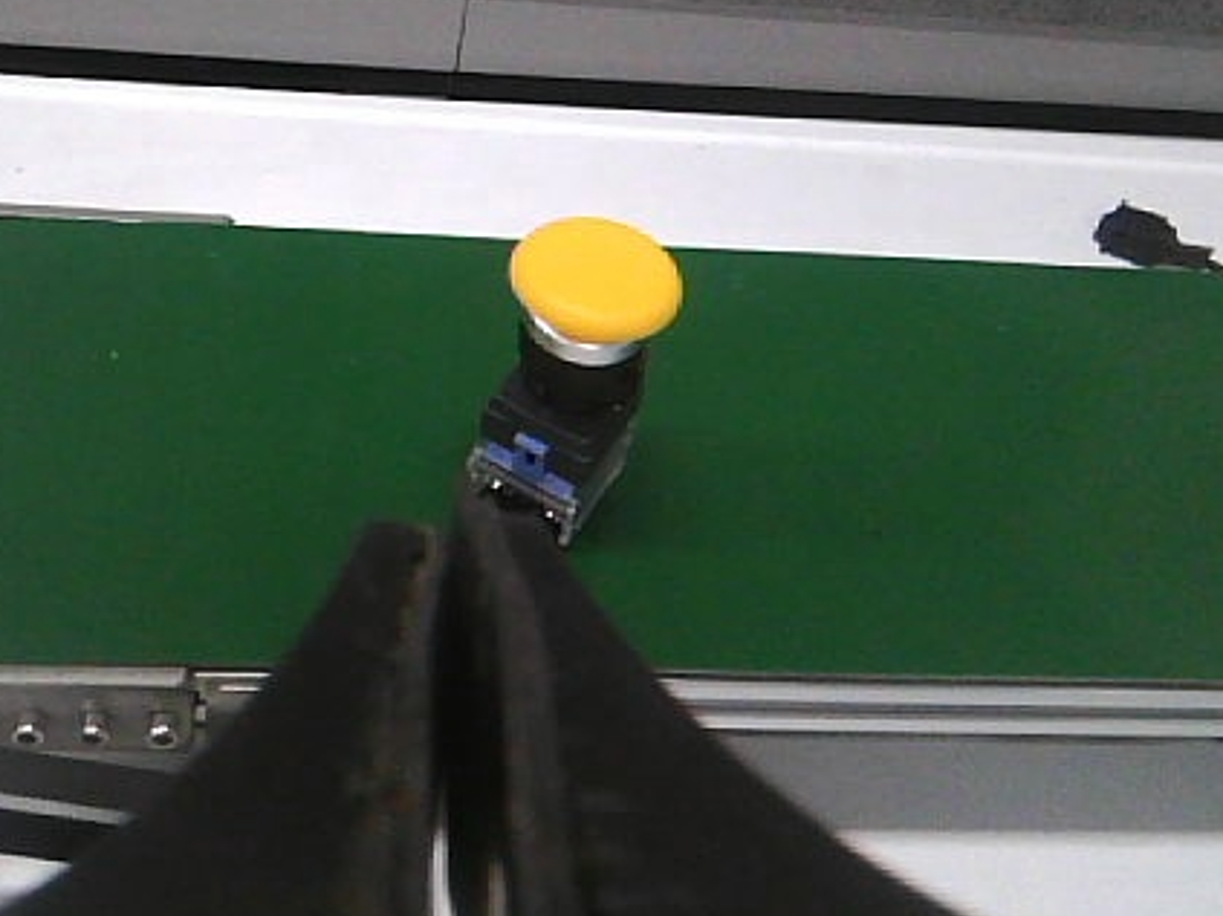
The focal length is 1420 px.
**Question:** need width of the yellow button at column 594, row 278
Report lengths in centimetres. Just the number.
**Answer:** 3.7

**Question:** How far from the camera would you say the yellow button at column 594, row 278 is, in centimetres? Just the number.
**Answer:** 31.5

